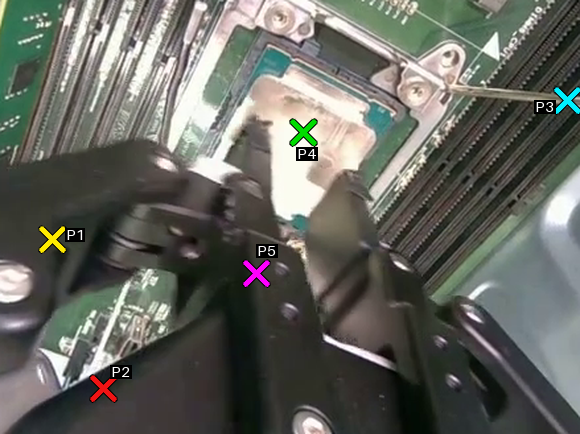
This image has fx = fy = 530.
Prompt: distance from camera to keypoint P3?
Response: roughly 11.8cm

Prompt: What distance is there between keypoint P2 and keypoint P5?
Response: roughly 3.1cm

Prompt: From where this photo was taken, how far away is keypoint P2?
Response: roughly 6.1cm

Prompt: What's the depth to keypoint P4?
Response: roughly 16.2cm

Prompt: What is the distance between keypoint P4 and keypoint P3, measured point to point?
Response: roughly 7.2cm

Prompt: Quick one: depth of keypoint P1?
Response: roughly 7.4cm

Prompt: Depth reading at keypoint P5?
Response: roughly 8.4cm

